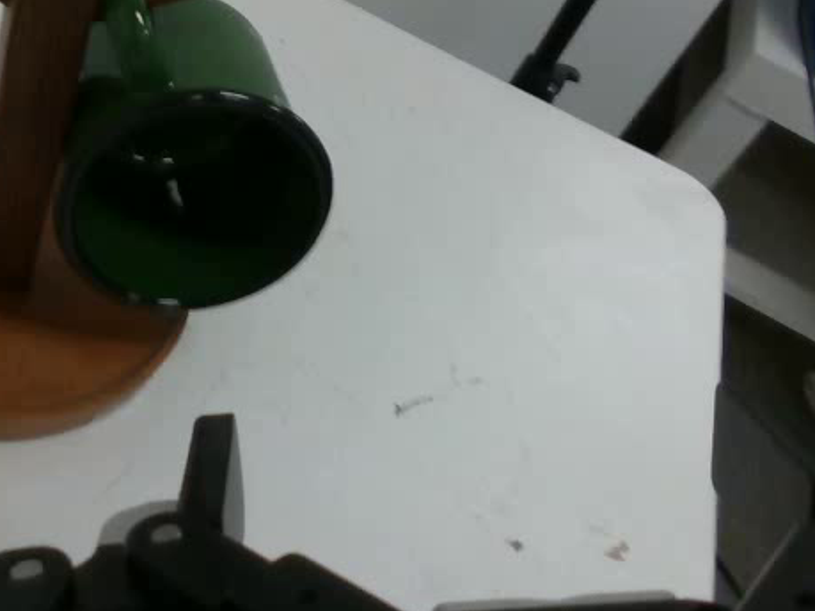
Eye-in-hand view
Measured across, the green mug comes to 8 cm.
